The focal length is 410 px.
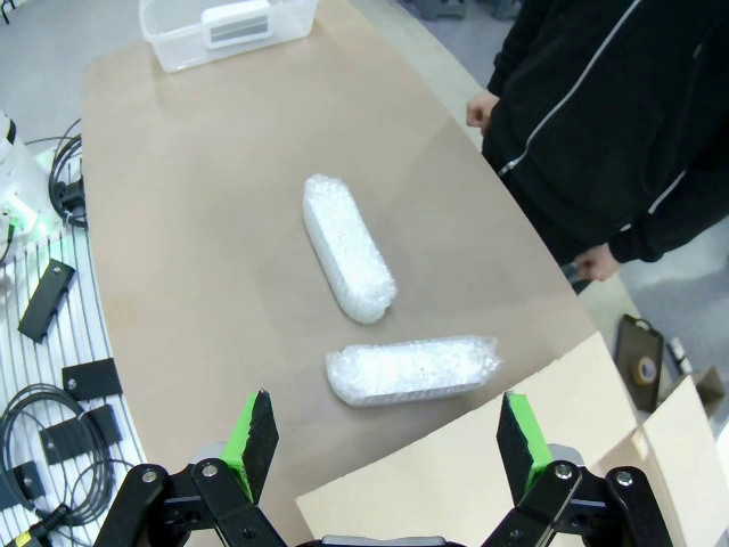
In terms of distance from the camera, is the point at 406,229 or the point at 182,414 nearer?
the point at 182,414

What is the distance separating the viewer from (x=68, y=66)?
179.0 centimetres

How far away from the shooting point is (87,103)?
58.5cm

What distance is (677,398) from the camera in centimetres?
38.6

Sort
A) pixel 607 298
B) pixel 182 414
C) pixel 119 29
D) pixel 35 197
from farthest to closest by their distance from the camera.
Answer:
pixel 119 29, pixel 607 298, pixel 35 197, pixel 182 414

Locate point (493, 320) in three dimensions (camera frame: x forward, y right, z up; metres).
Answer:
(0.510, 0.165, -0.048)

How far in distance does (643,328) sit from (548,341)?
1.41 m

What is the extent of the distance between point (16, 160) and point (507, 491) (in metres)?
0.88

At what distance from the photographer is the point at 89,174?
529mm

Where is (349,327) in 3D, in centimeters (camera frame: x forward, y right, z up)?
(48.6, -1.8, -5.3)

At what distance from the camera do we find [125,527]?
0.227 feet

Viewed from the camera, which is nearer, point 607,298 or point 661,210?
point 661,210

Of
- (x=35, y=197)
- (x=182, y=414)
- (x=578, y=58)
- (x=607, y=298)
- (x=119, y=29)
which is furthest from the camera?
(x=119, y=29)

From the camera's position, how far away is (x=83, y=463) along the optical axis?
1.602 feet

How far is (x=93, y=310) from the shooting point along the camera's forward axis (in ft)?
1.95

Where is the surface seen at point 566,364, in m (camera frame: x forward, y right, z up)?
(0.368, 0.198, -0.079)

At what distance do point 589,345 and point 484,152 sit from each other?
48.2 centimetres

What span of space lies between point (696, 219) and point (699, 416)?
0.926 feet

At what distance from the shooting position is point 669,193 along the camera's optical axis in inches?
19.73

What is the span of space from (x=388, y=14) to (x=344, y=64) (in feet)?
6.28

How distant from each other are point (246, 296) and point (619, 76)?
0.55 metres

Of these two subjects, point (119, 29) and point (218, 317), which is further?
point (119, 29)

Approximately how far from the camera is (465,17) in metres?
2.22
